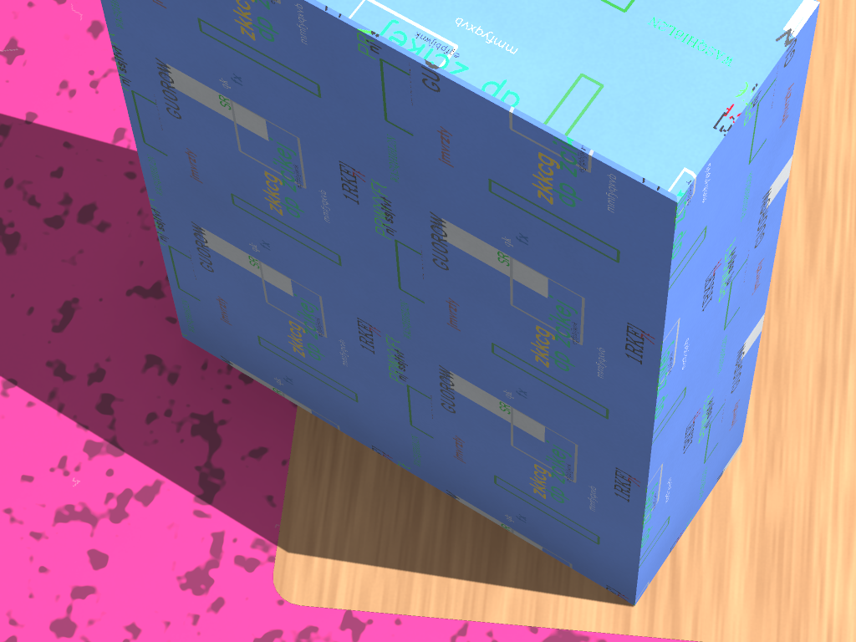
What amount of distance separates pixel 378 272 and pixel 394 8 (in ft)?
0.336

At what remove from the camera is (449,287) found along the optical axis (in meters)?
0.599

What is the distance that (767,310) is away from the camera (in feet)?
2.393

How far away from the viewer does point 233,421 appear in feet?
2.358

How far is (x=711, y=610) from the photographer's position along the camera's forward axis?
68.9cm

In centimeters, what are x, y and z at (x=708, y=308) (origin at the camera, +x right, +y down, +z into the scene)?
(6.1, -0.3, 58.1)

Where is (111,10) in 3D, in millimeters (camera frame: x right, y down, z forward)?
(-70, -69, 587)

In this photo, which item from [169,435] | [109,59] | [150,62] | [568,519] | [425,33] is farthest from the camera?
[109,59]

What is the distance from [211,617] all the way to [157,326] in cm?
8.8

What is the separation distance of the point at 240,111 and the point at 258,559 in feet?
0.509

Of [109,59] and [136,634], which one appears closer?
[136,634]

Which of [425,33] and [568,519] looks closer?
[425,33]

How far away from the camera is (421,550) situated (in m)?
0.700

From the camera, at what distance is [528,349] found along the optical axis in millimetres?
600

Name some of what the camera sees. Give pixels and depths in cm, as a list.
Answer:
- box (485,235): 56.6 cm

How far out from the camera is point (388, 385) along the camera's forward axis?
66.9 cm

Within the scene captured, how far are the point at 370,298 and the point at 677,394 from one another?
0.262 ft

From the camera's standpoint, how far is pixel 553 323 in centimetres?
58.1
